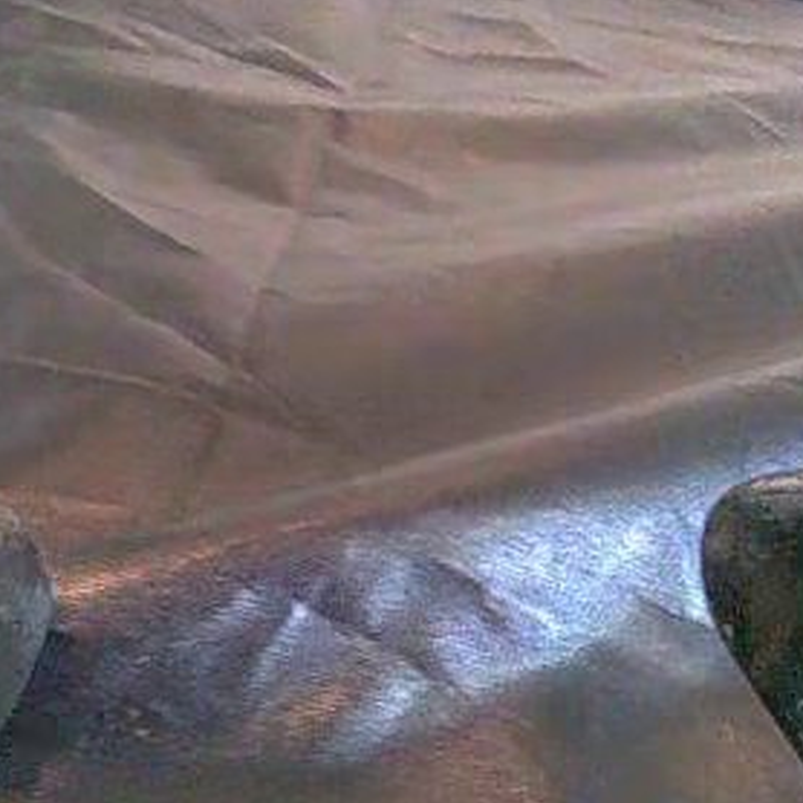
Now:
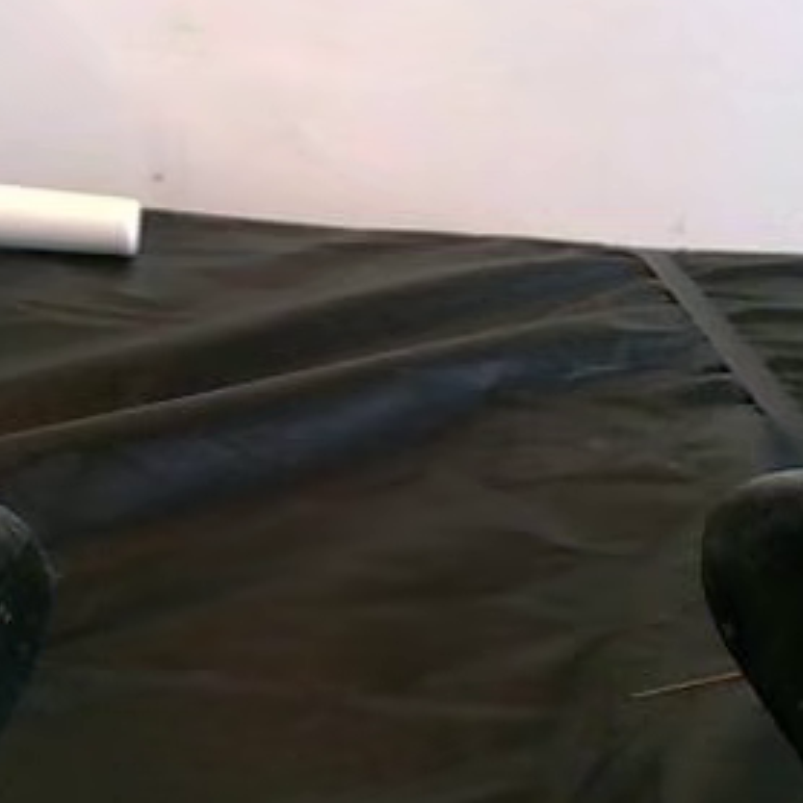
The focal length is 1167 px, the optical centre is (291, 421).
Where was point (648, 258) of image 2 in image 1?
out of view
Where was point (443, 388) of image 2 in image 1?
out of view
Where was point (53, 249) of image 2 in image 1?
out of view
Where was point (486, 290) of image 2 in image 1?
out of view
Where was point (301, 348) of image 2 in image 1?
out of view
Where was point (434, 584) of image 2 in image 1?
out of view
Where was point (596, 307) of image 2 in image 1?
out of view
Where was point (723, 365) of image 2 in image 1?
out of view
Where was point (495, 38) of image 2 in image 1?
out of view
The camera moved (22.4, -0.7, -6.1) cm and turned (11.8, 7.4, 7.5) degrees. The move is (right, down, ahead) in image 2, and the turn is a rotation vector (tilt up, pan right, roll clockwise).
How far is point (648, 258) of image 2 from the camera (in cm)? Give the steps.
In image 1: out of view, so can't triangulate
Depth by eye ≈ 60.3 cm
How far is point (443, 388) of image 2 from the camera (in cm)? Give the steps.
In image 1: out of view, so can't triangulate
Depth by eye ≈ 41.4 cm
